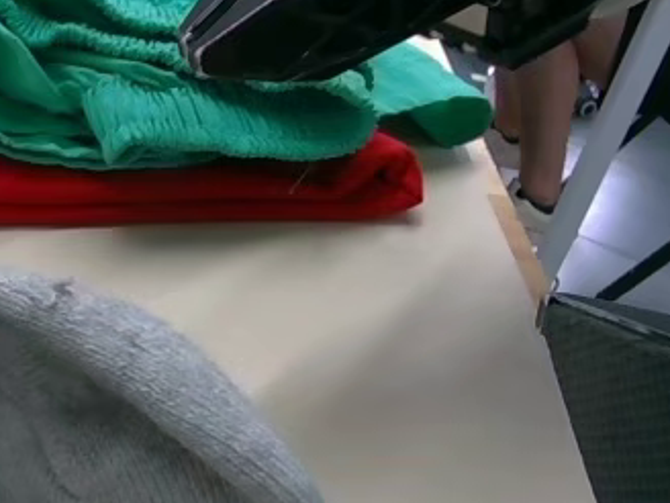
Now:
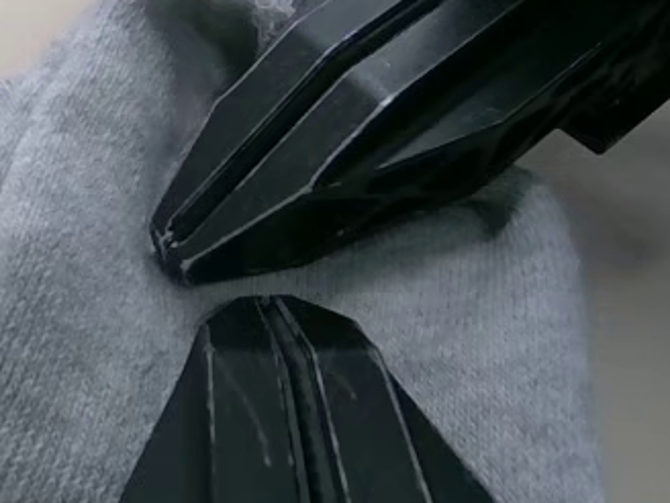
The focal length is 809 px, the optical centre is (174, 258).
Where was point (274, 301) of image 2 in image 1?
on the gripper
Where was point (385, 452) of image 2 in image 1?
on the gripper
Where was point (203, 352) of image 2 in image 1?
on the gripper
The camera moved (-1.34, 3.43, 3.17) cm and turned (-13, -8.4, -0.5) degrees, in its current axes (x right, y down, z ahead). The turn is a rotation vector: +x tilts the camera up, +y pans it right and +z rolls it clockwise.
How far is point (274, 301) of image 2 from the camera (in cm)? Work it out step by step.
Same point in image 1: it moves with the camera, so can't triangulate
Estimated depth ≈ 8.5 cm
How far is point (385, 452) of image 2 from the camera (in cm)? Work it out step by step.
Same point in image 1: it moves with the camera, so can't triangulate
Estimated depth ≈ 6.6 cm
